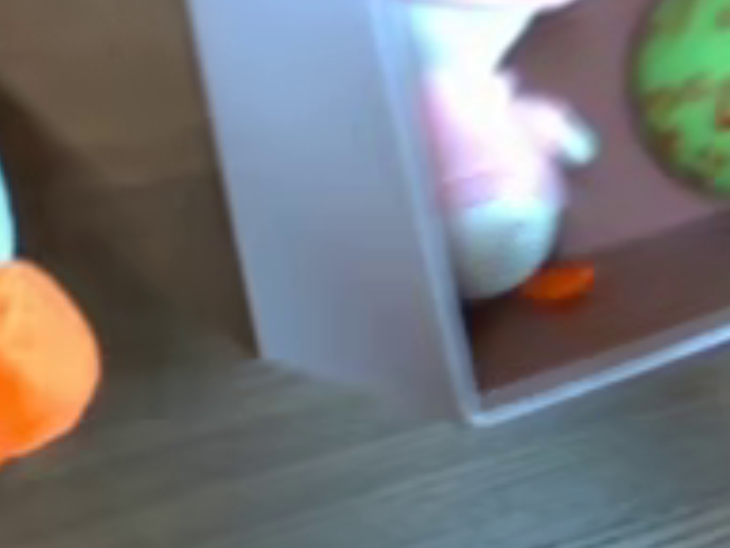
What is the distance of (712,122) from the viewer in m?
0.333

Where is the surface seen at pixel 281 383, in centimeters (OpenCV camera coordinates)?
(-2.2, 2.7, 31.6)

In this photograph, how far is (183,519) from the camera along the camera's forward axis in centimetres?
30.6

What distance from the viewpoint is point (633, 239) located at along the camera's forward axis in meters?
0.363

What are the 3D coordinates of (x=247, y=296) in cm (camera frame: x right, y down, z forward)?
(-3.0, 0.5, 31.0)

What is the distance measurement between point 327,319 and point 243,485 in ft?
0.202

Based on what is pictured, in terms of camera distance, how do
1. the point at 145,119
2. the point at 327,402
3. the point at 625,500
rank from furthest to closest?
the point at 625,500, the point at 327,402, the point at 145,119

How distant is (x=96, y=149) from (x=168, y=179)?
20mm

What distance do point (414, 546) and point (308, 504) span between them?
34mm

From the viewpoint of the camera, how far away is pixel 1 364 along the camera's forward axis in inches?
7.97

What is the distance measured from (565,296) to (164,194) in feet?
0.333

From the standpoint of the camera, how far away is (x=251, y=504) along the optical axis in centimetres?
31.4

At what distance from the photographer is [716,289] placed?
0.290 m

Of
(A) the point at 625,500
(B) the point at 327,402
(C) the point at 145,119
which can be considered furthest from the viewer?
(A) the point at 625,500

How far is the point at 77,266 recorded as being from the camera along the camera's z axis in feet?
0.946

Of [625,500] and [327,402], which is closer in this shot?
[327,402]

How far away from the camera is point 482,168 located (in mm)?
289

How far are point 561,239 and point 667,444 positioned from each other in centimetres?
7.1

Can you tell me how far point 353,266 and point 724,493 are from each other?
7.25 inches

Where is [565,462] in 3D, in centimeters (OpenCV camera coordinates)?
(5.5, 5.2, 36.0)

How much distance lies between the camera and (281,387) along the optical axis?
31.6cm

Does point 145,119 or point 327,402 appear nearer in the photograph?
point 145,119
